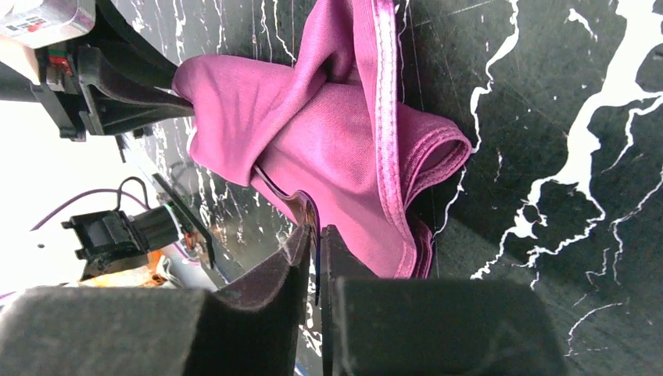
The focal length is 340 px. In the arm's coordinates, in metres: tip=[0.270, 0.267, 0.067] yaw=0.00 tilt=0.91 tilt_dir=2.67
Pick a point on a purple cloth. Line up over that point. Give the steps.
Purple cloth: pixel (311, 121)
Where the gripper would land: (363, 206)
Offset right in the picture ≈ -0.029 m
Offset up in the picture ≈ 0.038 m
Picture right, in the arm's axes = (cos(yaw), sin(yaw)) = (cos(0.00), sin(0.00)) = (1.000, 0.000)
Picture up, in the arm's axes = (-sin(yaw), cos(yaw)) = (0.000, 1.000)
Move = offset right × picture right + offset up × picture up = -0.029 × (1.000, 0.000) + 0.038 × (0.000, 1.000) = (-0.029, 0.038) m
Target = tip + move = (0.270, 0.267) + (-0.029, 0.038) = (0.241, 0.305) m
Length of the move = √((-0.029)² + 0.038²) = 0.048 m
Lined up before moving (within 0.02 m)? 0.048 ≥ 0.02, so no
